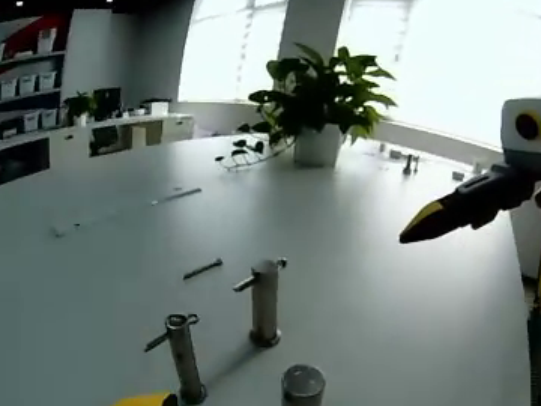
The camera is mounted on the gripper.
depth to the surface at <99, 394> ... 0.6 feet
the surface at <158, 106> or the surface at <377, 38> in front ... the surface at <377, 38>
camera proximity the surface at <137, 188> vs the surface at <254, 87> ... the surface at <137, 188>
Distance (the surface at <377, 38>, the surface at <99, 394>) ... 9.3 feet
